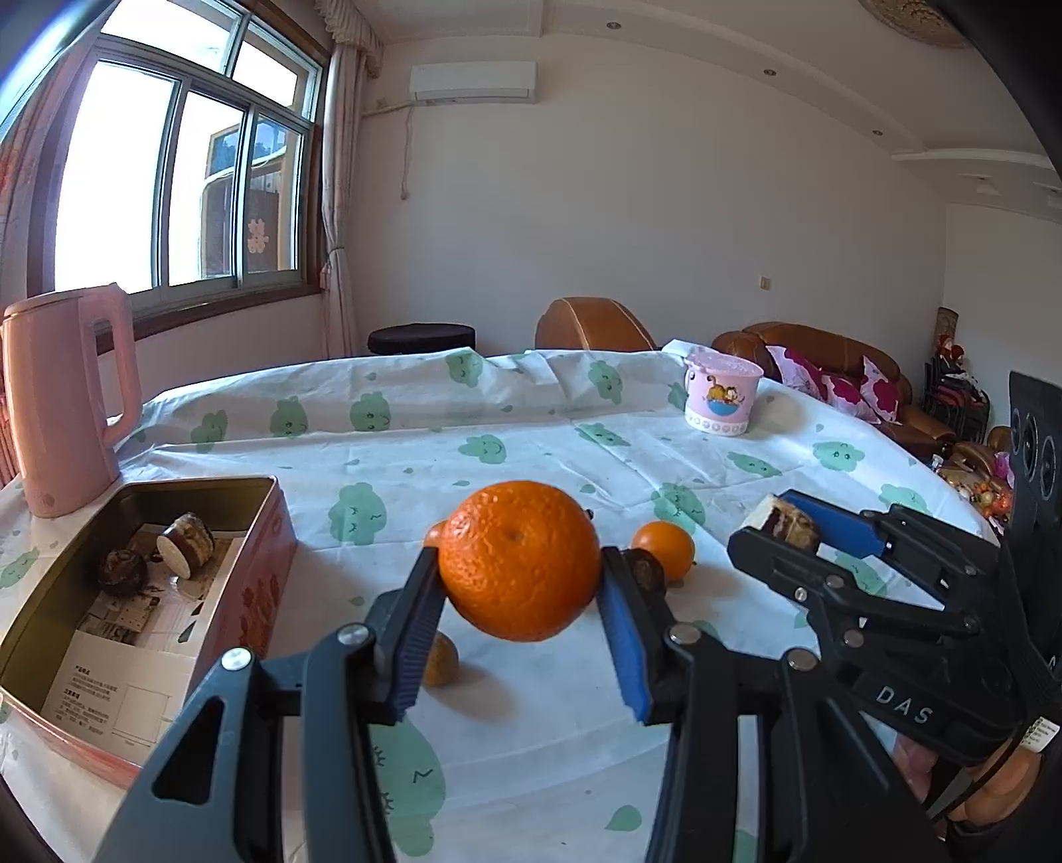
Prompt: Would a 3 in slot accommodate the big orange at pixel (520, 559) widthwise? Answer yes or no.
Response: yes

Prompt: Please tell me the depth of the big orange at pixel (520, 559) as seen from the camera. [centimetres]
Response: The camera is 9.8 cm from the big orange at pixel (520, 559).

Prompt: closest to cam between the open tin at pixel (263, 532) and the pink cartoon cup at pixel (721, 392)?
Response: the open tin

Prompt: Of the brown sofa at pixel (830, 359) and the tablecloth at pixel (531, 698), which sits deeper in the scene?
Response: The brown sofa, by depth.

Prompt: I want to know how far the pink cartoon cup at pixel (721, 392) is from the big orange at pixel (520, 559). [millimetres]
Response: They're about 416 mm apart.

